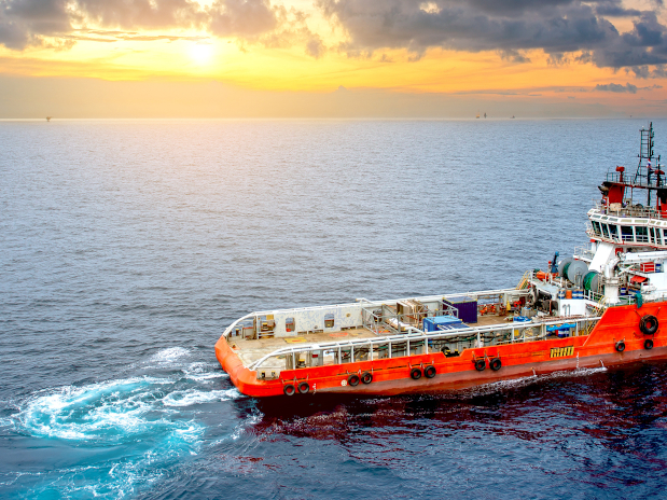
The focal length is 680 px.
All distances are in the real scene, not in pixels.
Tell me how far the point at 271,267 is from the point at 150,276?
44.9 feet

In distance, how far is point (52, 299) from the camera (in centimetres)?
6535

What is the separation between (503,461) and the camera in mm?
38870

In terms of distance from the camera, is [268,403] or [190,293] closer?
[268,403]

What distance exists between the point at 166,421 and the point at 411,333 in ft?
61.5

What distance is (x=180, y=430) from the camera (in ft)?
132

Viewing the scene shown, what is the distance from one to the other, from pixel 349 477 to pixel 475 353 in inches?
637

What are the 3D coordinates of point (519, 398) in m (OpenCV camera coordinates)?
(12.80, 10.23, 47.79)

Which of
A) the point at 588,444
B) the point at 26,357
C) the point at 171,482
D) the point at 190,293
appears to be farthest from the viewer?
the point at 190,293

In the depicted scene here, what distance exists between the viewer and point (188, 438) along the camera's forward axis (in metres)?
39.4

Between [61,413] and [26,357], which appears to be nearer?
[61,413]

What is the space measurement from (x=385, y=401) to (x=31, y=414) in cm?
2282

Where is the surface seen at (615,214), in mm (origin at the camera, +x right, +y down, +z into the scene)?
(22774, -2813, 56576)

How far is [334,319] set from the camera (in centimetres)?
5386

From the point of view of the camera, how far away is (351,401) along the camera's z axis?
151 ft

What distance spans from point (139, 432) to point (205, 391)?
6.79m

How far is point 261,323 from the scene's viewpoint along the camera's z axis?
52.0 meters

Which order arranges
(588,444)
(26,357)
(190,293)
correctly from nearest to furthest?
(588,444) → (26,357) → (190,293)

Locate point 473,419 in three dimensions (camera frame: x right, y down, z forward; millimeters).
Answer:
(8929, 10893, 44253)

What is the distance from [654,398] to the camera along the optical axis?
4777 centimetres

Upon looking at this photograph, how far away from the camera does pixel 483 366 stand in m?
48.9

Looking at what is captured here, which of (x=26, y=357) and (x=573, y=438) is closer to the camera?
(x=573, y=438)

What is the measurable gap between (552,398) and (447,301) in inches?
478
